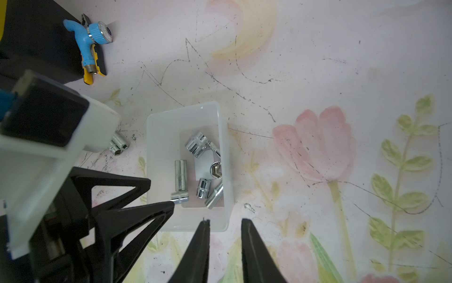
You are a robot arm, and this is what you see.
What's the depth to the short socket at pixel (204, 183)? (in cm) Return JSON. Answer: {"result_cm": 24.6}
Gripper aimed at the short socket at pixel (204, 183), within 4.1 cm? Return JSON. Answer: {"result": false}
